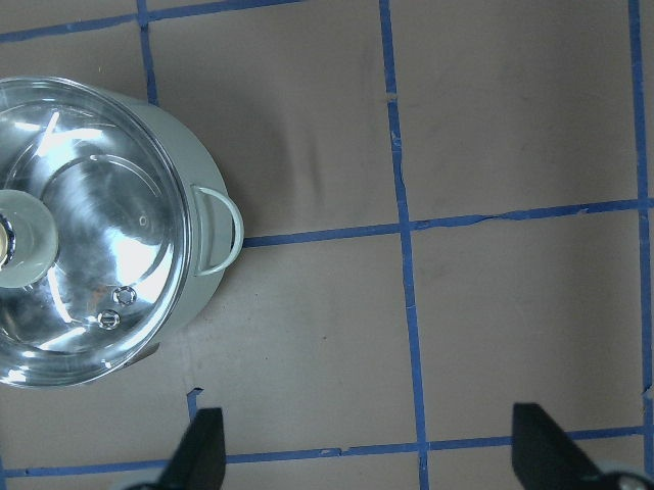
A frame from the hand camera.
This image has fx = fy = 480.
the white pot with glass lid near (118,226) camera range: 46.3cm.
